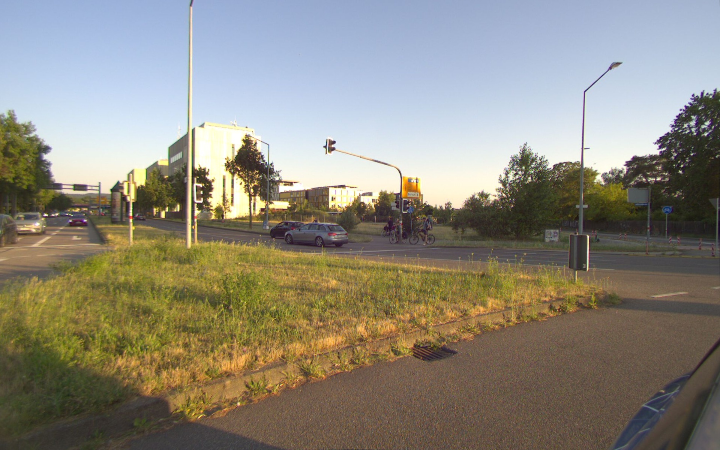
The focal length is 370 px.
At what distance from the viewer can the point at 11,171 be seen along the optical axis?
4474 cm

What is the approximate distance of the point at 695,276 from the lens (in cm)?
1086

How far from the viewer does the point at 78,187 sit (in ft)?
236

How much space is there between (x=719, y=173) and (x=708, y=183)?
6.13 feet

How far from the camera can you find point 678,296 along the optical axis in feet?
25.2

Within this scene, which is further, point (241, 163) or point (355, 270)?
point (241, 163)

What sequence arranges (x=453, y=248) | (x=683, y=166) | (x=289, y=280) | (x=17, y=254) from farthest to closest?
(x=683, y=166) > (x=453, y=248) > (x=17, y=254) > (x=289, y=280)

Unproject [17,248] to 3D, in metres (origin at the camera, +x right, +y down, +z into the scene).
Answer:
(-15.77, 1.26, 17.40)

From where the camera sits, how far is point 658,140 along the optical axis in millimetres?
56981

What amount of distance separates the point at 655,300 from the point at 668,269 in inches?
275

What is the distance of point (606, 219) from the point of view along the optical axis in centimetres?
6815

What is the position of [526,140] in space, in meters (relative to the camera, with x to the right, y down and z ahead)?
(14.11, -6.34, 30.70)

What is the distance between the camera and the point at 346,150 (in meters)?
22.9

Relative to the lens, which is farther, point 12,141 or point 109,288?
point 12,141

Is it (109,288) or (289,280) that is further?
(289,280)

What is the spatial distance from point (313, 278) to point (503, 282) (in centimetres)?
385

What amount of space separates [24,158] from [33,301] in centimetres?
5527

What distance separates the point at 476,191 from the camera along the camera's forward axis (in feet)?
104

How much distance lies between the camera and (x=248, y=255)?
11674mm

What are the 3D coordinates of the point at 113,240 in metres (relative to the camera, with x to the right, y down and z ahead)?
(-13.29, 1.04, 20.42)

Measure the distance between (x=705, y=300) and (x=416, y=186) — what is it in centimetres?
1995

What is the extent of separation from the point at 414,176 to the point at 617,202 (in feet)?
188

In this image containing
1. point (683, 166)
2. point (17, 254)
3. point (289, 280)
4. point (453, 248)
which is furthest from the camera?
point (683, 166)
